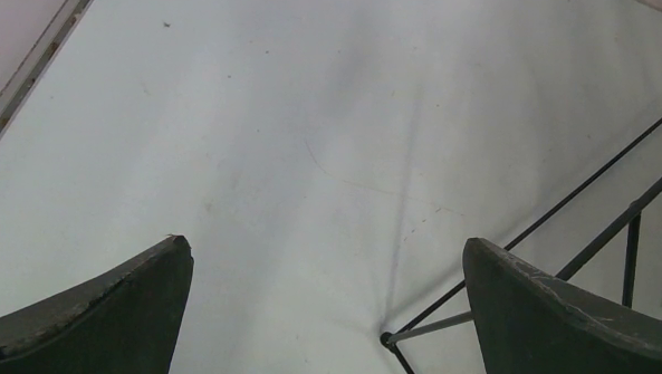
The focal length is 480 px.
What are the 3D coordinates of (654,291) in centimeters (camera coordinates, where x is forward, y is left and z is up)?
(46.7, -31.8, -10.3)

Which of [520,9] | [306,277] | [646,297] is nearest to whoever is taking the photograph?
[306,277]

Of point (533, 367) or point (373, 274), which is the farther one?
point (373, 274)

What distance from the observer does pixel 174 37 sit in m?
0.448

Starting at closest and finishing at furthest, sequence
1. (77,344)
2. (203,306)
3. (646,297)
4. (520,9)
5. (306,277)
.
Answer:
(77,344) < (203,306) < (306,277) < (646,297) < (520,9)

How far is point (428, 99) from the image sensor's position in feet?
1.610

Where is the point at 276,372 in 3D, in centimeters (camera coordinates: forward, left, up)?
(36.1, 4.1, -14.0)

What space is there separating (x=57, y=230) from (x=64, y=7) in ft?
0.715

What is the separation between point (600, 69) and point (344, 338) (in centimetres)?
44.6

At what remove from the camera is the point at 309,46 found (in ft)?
1.577

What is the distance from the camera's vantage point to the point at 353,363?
0.377m

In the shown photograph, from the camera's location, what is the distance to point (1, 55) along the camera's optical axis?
15.79 inches

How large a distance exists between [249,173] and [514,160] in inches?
10.53

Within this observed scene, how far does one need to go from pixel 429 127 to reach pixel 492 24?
0.176 m

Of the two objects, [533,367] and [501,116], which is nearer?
[533,367]

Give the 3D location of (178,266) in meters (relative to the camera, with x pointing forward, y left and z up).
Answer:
(0.136, 0.043, -0.023)

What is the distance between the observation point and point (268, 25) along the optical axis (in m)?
0.479

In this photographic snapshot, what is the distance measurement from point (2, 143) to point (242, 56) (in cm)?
21.4

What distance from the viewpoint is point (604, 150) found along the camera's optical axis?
52.2 centimetres

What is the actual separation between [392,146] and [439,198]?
6.6 centimetres

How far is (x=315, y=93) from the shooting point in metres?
0.462

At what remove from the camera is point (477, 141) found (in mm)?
486

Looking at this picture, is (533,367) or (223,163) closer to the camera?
(533,367)
